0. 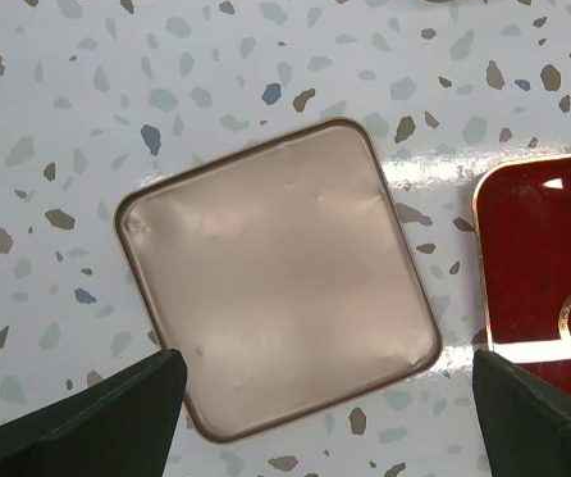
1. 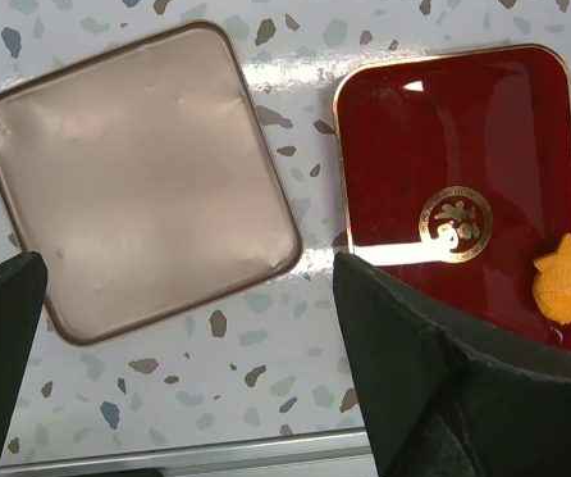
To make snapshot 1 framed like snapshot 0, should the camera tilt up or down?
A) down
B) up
B
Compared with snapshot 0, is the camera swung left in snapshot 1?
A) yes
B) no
B
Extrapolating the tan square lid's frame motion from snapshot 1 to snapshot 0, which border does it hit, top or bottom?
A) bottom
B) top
A
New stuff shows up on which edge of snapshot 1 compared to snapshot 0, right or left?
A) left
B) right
B
